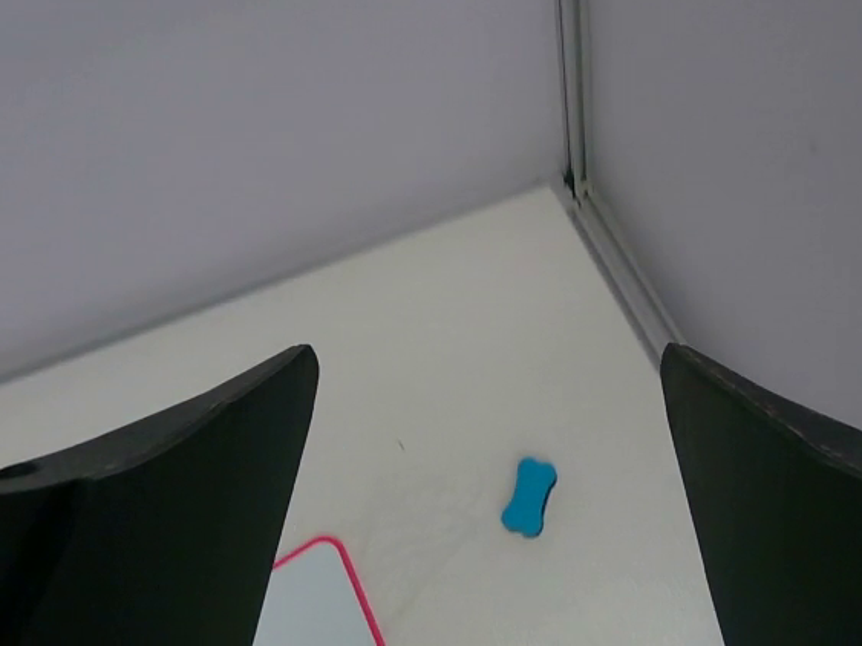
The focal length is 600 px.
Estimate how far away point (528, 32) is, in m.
0.670
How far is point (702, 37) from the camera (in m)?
0.442
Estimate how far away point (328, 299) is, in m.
0.787
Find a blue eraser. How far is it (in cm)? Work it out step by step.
Position in the image: (522, 516)
Edges: (519, 532), (541, 462)
Size in the image = sqrt((541 - 519)^2 + (532 - 462)^2) = 73 px
Real size ≈ 7.0 cm
Depth = focal length * real size / size in the image = 600 * 7.0 / 73 = 57.5 cm
